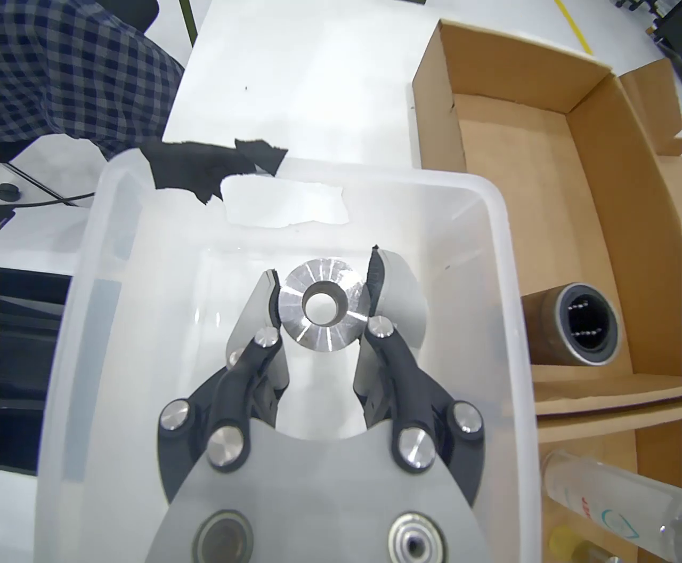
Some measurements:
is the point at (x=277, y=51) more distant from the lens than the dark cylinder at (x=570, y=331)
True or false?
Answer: true
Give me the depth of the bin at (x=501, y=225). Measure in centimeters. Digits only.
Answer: 12.4
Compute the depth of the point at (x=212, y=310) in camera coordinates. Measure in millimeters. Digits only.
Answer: 191
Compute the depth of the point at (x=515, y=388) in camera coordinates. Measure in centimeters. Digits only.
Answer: 10.5
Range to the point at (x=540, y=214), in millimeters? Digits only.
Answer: 245
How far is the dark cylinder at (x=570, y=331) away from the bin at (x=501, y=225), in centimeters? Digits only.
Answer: 8.3
